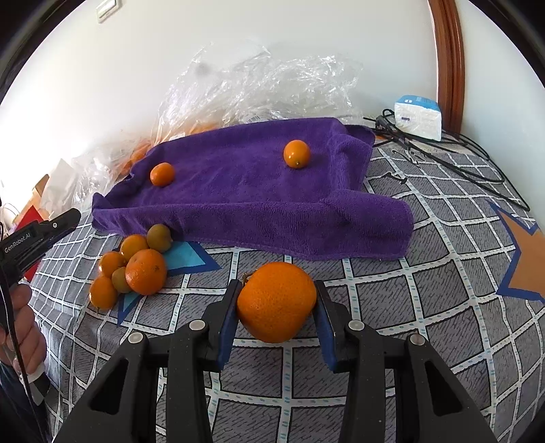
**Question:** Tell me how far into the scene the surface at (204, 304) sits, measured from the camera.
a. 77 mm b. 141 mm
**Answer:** b

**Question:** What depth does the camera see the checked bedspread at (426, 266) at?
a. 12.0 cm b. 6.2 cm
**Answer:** a

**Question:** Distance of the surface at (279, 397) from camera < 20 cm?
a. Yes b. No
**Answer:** a

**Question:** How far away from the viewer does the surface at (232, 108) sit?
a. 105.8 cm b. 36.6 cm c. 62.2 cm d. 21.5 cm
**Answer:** b

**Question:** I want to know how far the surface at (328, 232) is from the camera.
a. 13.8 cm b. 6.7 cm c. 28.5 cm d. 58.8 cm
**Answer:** a

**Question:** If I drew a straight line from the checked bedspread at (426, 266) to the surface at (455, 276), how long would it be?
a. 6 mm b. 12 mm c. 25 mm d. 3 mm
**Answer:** c

